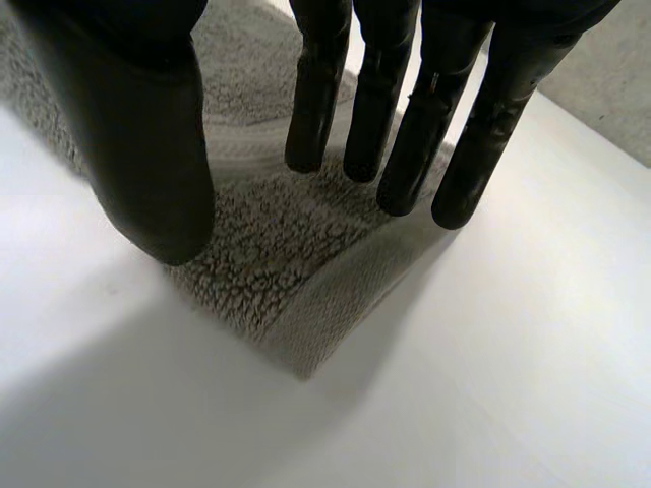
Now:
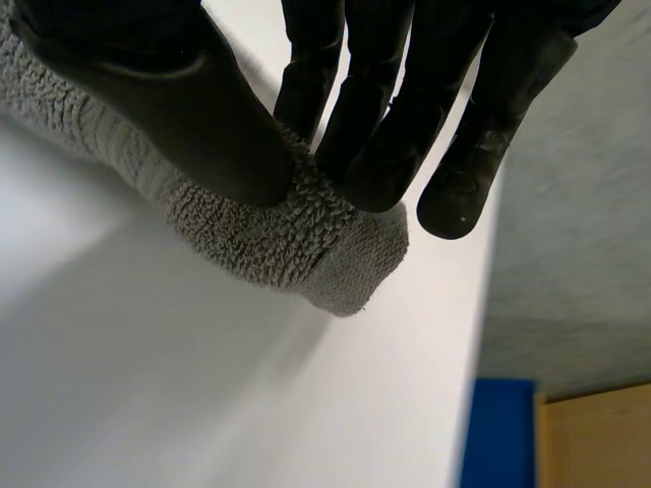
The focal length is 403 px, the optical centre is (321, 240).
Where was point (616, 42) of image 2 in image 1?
out of view
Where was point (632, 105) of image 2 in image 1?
out of view
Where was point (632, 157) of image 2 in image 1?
out of view
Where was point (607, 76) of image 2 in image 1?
out of view
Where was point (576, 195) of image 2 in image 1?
out of view
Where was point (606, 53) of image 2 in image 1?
out of view
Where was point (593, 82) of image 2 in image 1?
out of view
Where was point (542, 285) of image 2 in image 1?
out of view
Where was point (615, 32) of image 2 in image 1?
out of view
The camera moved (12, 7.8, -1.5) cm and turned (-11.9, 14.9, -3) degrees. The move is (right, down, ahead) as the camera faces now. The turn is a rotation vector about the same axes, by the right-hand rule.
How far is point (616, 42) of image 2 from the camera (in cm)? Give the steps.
Same point in image 1: out of view, so can't triangulate
Depth: about 50.7 cm
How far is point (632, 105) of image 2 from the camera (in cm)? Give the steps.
Same point in image 1: out of view, so can't triangulate
Depth: about 53.5 cm
